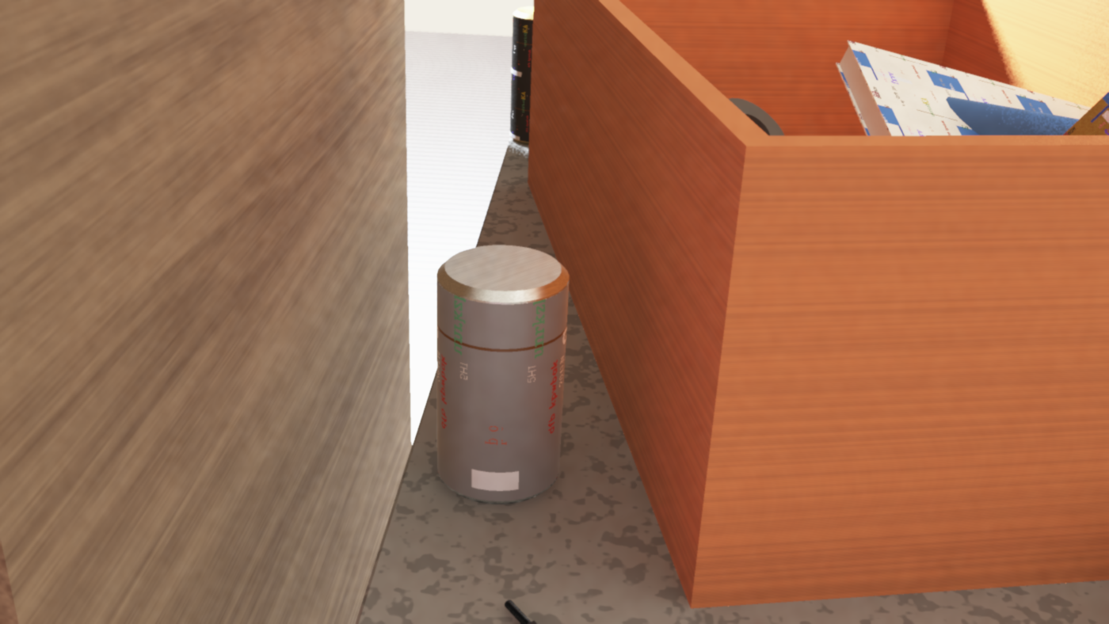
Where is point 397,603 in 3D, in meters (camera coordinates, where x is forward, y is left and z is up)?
(0.503, 0.072, -0.133)

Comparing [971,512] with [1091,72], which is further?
[1091,72]

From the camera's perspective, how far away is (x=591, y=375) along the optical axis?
2.313 ft

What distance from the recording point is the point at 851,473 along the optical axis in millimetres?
488

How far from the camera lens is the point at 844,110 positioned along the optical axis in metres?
1.04

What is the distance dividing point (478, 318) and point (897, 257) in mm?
194

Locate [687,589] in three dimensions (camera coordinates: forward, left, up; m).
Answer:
(0.513, -0.062, -0.129)

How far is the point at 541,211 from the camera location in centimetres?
95.6

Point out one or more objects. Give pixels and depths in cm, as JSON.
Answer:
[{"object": "bolt", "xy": [517, 613], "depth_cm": 49.3}]

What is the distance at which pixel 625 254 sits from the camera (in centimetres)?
62.6

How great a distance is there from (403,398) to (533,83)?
532mm

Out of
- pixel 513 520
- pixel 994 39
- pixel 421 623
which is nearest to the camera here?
pixel 421 623

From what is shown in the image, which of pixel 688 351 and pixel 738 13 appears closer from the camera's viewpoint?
pixel 688 351

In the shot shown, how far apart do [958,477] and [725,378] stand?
0.419 ft

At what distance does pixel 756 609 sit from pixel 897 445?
0.329ft

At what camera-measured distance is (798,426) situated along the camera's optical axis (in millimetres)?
472

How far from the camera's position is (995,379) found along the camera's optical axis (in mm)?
477

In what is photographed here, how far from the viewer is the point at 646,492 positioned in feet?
1.93
